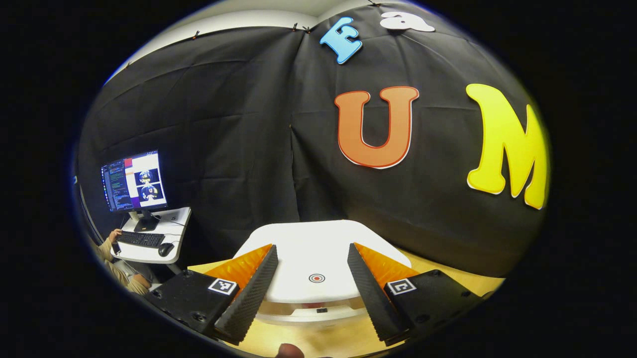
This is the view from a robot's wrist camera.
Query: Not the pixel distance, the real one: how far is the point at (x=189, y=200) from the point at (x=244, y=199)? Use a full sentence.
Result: Taking depth into account, the point at (x=189, y=200) and the point at (x=244, y=199) are 38.3cm apart.
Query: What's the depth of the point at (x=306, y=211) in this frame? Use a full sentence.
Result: The point at (x=306, y=211) sits 84.0cm from the camera.
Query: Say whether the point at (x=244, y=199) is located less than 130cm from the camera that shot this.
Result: Yes
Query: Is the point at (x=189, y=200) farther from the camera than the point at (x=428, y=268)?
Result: Yes
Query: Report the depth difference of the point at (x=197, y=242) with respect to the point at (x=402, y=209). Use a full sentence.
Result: Measured from the camera, the point at (x=197, y=242) sits behind the point at (x=402, y=209) by 40.2cm.
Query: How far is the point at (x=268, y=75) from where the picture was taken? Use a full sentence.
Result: The camera sees the point at (x=268, y=75) at a depth of 58.9cm.
